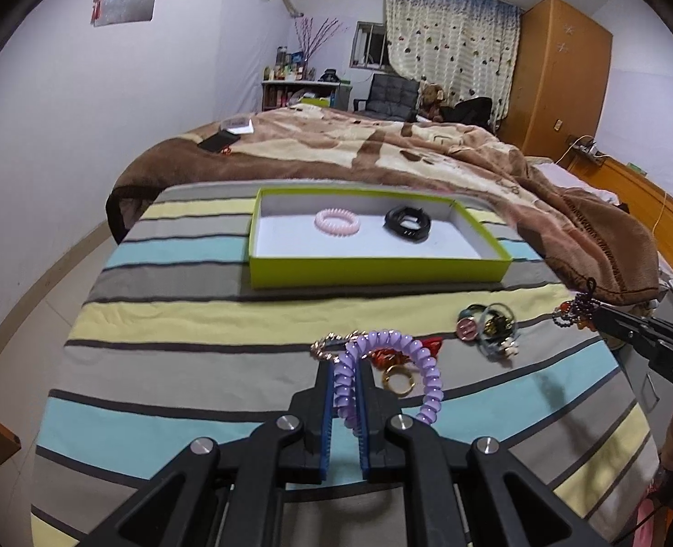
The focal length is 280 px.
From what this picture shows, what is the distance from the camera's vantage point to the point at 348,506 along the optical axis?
0.11 meters

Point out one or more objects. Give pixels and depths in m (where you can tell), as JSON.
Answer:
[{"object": "striped cloth", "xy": [210, 328], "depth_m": 0.198}, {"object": "gold chain", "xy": [333, 344]}, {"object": "lime-green box", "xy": [374, 271], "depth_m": 0.246}, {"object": "dark bead bracelet", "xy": [575, 312]}, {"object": "purple coil hair tie", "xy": [406, 347]}, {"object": "gold ring", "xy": [399, 381]}]

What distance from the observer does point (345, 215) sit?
348 mm

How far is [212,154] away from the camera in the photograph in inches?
27.36

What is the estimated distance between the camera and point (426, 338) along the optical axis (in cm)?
21.4

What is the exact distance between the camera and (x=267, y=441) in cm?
6.2

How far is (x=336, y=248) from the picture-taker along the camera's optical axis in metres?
0.30

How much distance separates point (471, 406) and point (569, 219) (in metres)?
0.94

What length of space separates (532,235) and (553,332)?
1.641 feet

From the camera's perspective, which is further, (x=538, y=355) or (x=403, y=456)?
(x=538, y=355)

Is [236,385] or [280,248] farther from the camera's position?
[280,248]

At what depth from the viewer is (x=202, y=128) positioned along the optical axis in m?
0.82

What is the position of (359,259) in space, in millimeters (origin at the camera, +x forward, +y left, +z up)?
(234, -19, 12)

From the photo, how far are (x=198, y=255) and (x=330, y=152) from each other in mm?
659

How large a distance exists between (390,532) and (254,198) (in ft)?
1.31

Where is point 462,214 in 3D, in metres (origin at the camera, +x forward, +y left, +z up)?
(0.365, -0.178, 0.086)

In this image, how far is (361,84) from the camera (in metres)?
2.26

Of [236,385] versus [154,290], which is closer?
[236,385]
